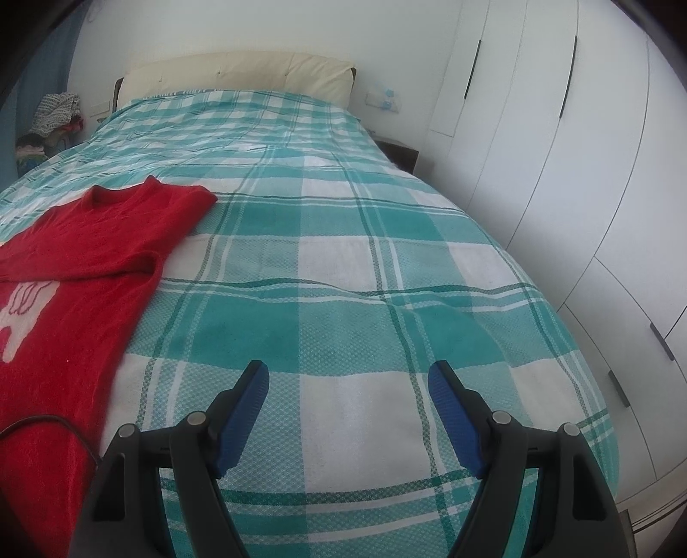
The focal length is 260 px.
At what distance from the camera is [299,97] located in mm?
1129

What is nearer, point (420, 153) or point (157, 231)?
point (157, 231)

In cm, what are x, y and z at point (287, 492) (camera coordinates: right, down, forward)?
(-2.7, 9.0, 9.4)

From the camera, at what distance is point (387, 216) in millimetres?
320

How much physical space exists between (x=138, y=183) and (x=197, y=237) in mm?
253

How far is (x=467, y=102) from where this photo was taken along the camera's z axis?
3.736ft

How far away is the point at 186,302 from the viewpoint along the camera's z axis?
0.566 feet

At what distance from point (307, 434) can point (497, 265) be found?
27.3 cm

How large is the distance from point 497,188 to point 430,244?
1.047m

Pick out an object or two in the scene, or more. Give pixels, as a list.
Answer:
- headboard [241,73]

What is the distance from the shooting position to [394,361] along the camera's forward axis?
17.2 cm

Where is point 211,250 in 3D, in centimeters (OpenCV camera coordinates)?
(-13.2, -4.4, 23.1)

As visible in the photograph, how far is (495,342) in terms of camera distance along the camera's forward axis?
202mm

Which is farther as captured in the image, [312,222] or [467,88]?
[467,88]

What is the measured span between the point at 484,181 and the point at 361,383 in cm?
132.3

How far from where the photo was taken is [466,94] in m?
1.127

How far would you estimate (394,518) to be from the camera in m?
0.097

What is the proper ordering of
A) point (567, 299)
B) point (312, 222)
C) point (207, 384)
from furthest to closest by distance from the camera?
point (567, 299)
point (312, 222)
point (207, 384)
